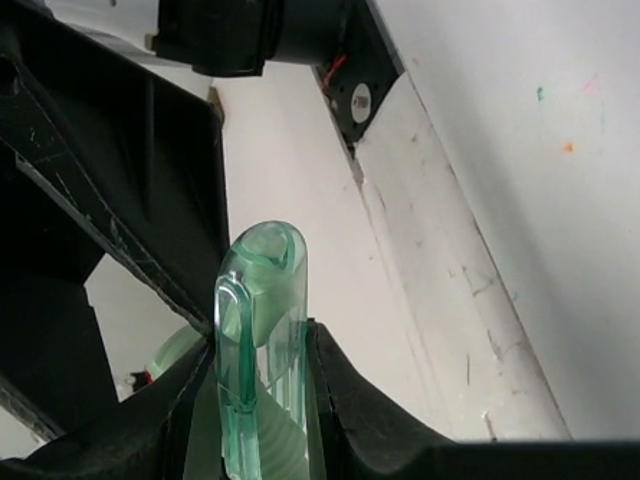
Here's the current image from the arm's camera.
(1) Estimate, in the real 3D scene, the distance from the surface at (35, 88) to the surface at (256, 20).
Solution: As the crow flies, the surface at (35, 88) to the surface at (256, 20) is 308 millimetres.
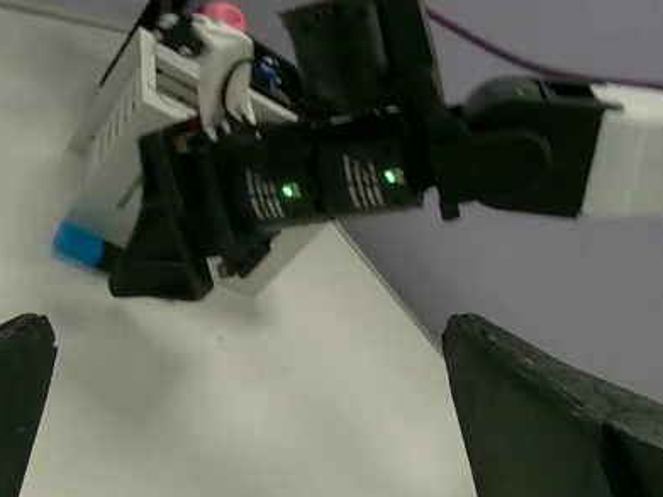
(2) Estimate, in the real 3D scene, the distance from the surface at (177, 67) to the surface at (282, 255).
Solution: As the crow flies, the surface at (177, 67) to the surface at (282, 255) is 180 millimetres.
